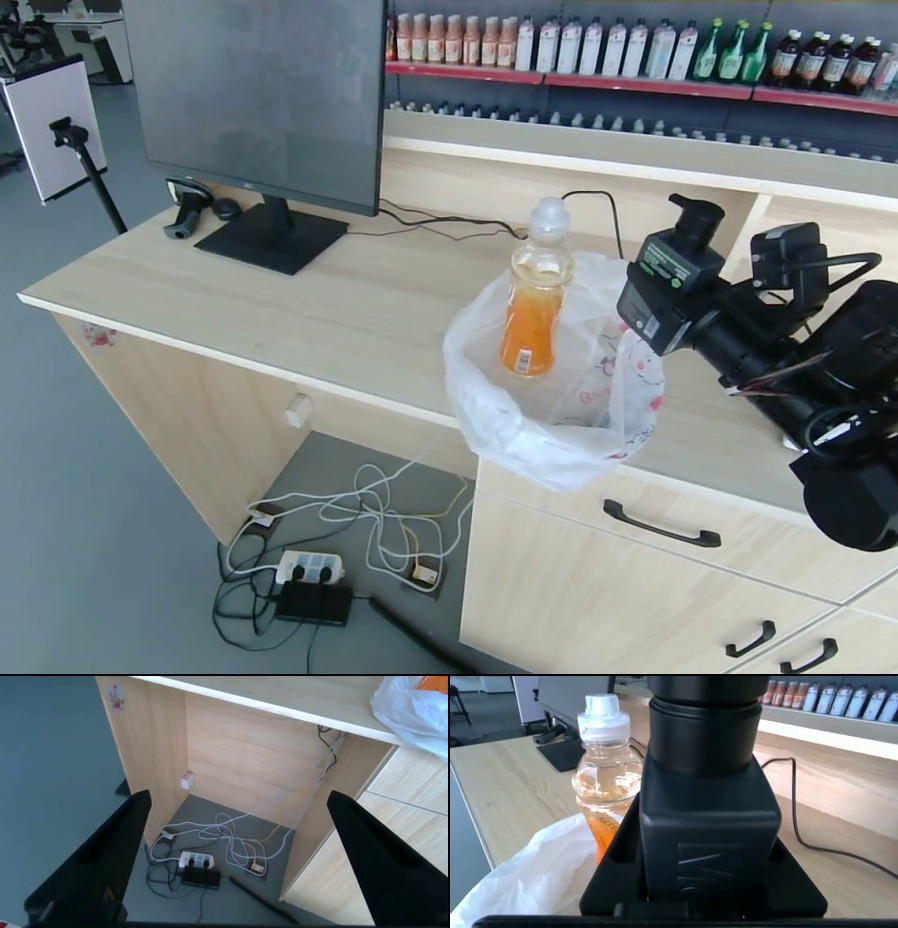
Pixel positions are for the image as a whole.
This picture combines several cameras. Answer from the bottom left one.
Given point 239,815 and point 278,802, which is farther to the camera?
point 239,815

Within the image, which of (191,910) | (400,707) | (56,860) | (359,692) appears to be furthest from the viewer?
(56,860)

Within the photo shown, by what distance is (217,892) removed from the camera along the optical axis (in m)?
1.139

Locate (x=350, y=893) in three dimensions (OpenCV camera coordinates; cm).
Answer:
(47.1, 34.0, 87.0)

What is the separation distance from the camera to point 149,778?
40.46 inches

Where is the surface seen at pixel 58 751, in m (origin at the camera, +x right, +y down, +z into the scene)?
(-1.196, -0.367, 1.705)

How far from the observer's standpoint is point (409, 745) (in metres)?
0.451

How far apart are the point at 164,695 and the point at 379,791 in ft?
2.614

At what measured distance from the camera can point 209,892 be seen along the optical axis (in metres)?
1.135

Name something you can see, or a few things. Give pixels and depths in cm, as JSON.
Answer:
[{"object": "bag", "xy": [415, 710], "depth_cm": 41.2}]

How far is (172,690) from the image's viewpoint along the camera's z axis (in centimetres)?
95.3

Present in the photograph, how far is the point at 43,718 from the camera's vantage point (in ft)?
6.378

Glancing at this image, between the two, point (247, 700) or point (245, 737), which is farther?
point (245, 737)

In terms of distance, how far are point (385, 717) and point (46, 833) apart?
156.3cm

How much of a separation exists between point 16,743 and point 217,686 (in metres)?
1.949

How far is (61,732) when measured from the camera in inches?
72.43

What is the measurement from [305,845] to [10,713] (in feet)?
8.201

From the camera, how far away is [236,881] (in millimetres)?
1177
